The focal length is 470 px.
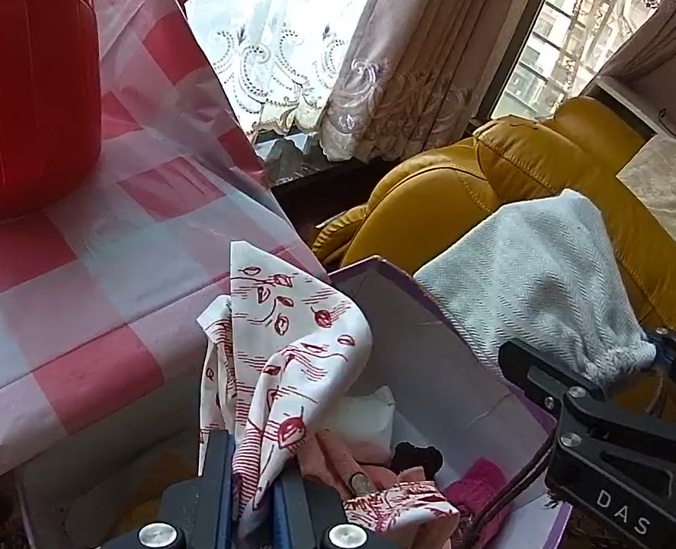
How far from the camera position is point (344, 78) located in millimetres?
1218

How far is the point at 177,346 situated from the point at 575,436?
7.01 inches

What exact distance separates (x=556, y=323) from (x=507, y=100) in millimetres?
2043

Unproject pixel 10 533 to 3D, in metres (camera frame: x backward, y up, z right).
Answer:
(-0.148, -0.116, -0.143)

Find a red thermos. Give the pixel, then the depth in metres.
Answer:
(1,49), 0.158 metres

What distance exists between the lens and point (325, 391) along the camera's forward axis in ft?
0.364

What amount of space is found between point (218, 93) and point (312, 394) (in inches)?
11.13

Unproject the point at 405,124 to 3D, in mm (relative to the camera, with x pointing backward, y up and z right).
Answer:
(-1345, 444, 213)

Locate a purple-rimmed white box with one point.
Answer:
(450, 346)

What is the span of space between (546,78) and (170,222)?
6.403ft

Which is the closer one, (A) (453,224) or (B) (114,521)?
(B) (114,521)

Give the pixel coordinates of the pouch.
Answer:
(535, 276)

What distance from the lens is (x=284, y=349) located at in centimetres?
12.1

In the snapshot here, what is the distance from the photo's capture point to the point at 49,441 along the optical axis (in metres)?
0.169

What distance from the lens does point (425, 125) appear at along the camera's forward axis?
1370 millimetres

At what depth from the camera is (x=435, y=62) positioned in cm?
118.5

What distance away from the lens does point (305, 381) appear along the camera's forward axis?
11.2cm

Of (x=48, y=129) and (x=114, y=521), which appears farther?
(x=114, y=521)

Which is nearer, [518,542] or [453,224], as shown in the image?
[518,542]

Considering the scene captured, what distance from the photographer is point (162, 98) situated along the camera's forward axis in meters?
0.328
